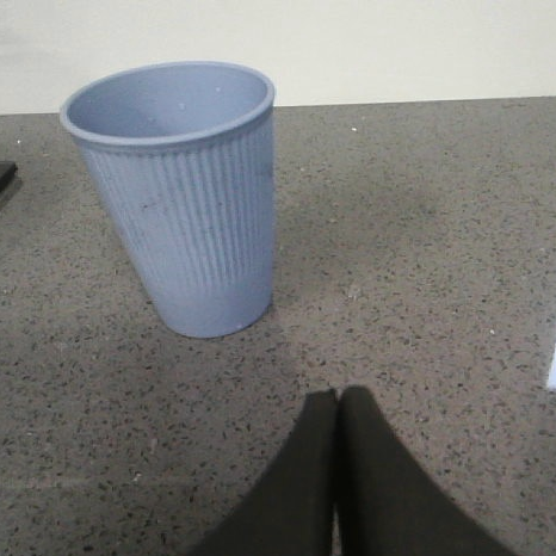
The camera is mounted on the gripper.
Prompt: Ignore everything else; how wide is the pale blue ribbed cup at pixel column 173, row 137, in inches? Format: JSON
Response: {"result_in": 2.6}

